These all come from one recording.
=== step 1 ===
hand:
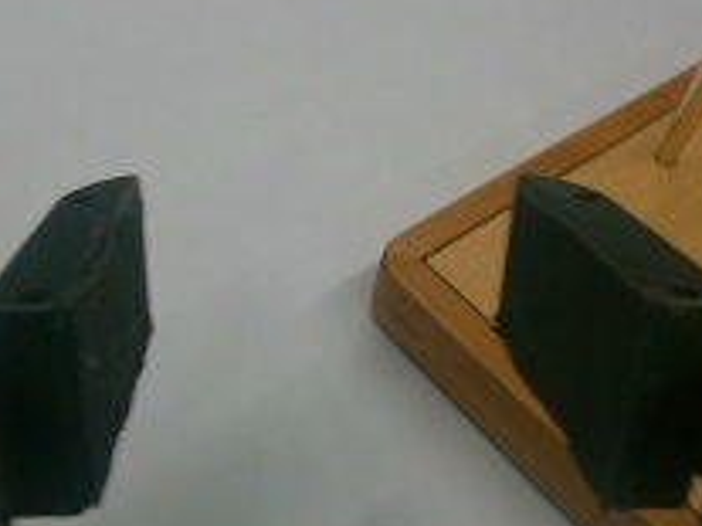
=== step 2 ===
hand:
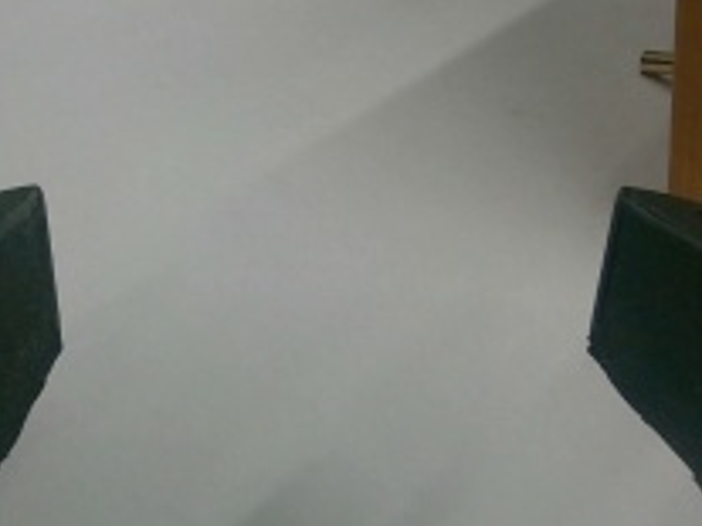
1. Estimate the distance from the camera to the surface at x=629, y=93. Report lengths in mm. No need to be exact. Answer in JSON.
{"answer_mm": 268}
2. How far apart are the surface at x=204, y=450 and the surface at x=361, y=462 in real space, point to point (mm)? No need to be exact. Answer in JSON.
{"answer_mm": 32}
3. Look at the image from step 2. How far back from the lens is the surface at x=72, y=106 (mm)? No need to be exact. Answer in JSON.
{"answer_mm": 212}
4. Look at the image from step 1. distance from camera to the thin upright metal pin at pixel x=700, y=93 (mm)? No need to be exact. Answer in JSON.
{"answer_mm": 200}
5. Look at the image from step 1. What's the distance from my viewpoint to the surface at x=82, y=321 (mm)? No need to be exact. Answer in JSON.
{"answer_mm": 73}
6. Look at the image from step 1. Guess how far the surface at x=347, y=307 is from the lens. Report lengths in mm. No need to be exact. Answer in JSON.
{"answer_mm": 186}
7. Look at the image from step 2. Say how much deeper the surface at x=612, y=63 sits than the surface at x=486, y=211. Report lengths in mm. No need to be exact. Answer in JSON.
{"answer_mm": 70}
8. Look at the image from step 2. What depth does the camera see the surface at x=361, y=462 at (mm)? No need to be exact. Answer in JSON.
{"answer_mm": 151}
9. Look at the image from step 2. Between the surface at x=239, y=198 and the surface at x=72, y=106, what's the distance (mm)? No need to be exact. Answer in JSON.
{"answer_mm": 61}
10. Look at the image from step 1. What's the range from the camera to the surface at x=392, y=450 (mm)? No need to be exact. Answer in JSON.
{"answer_mm": 162}
